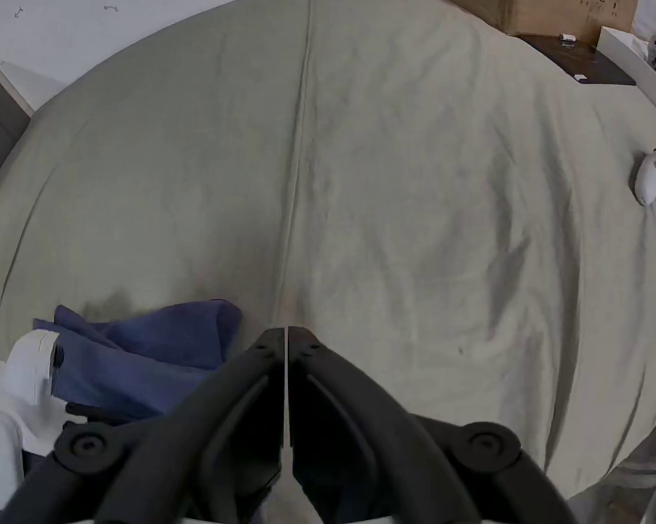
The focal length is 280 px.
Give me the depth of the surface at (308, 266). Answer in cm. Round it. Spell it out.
Twenty-two centimetres
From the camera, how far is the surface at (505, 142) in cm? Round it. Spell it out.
Twenty-four centimetres
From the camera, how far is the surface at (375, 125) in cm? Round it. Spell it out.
Twenty-seven centimetres
